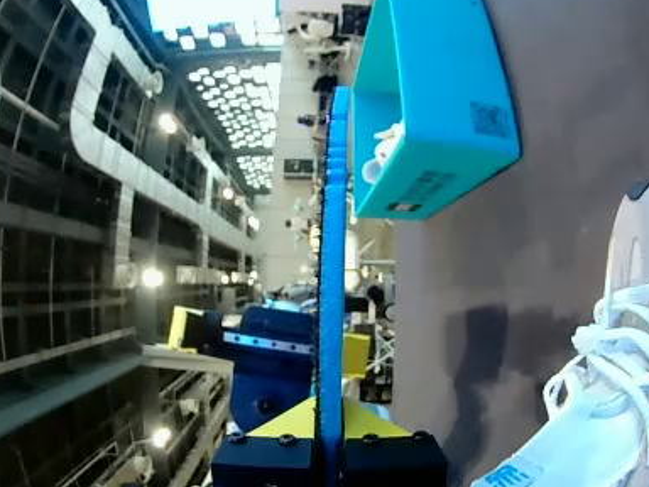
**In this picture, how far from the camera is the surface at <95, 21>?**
139.6 in

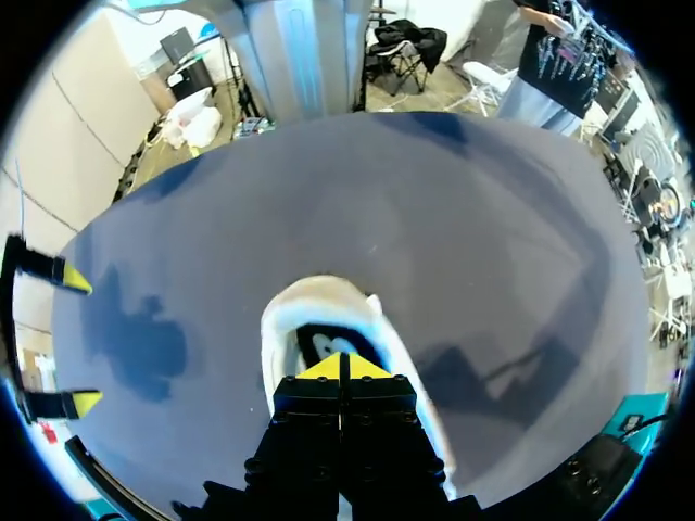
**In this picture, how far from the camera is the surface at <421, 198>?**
9.6 in

